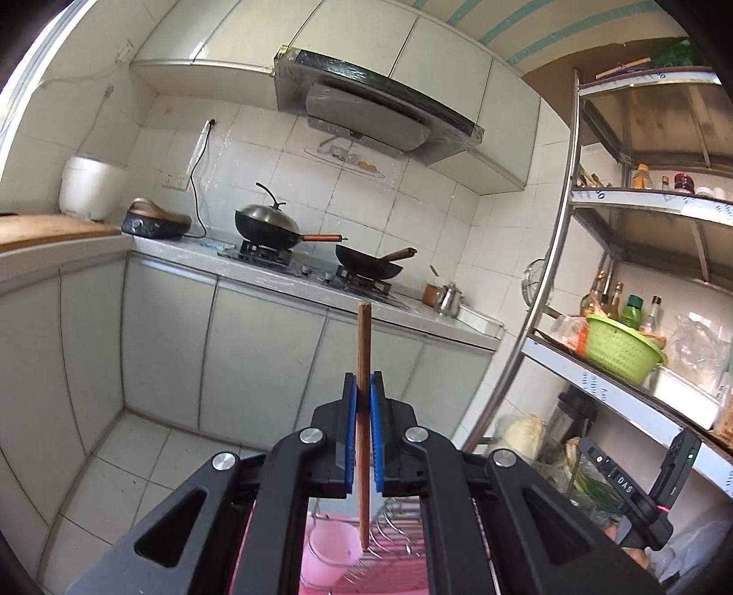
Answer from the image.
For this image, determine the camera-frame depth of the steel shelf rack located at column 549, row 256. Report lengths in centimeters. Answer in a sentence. The steel shelf rack located at column 549, row 256 is at a depth of 57.1 cm.
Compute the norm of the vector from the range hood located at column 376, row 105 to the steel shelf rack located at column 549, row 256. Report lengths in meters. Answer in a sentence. The estimated distance from the steel shelf rack located at column 549, row 256 to the range hood located at column 376, row 105 is 0.918 m.
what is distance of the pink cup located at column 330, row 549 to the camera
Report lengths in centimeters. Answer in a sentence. The pink cup located at column 330, row 549 has a depth from the camera of 22.4 cm.
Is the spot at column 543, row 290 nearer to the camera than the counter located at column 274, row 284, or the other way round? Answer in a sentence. Out of the counter located at column 274, row 284 and the spot at column 543, row 290, closest to the camera is the spot at column 543, row 290.
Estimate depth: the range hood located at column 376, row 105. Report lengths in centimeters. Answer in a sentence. The depth of the range hood located at column 376, row 105 is 95.9 cm.
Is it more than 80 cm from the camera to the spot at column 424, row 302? Yes.
